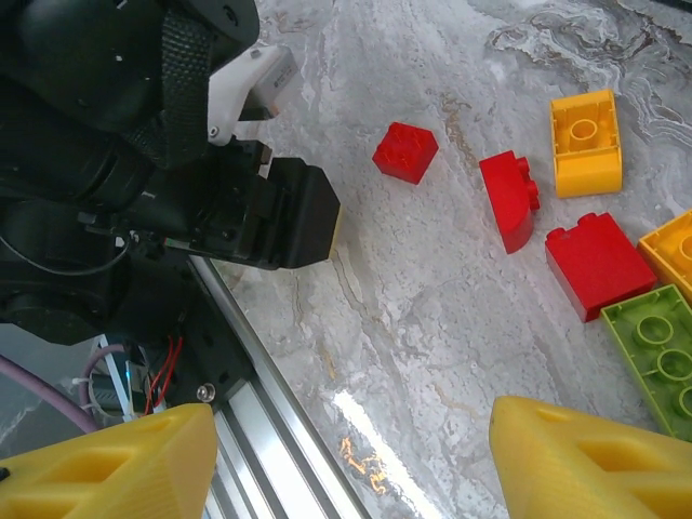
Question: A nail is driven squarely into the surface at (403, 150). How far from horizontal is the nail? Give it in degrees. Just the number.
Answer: 85

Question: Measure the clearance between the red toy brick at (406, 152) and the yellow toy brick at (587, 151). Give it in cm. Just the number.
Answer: 7.0

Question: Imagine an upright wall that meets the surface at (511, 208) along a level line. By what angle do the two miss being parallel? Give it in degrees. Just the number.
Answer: 88

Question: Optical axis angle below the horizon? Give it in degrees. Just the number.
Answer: 56

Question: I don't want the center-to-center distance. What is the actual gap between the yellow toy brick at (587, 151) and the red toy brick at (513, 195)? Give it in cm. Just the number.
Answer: 1.0

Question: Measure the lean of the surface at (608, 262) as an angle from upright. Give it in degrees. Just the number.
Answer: 89

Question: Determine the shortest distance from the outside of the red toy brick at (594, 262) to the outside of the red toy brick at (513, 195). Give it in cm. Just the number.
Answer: 1.3

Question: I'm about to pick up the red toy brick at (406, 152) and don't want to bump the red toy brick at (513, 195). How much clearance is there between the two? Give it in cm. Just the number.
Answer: 4.6

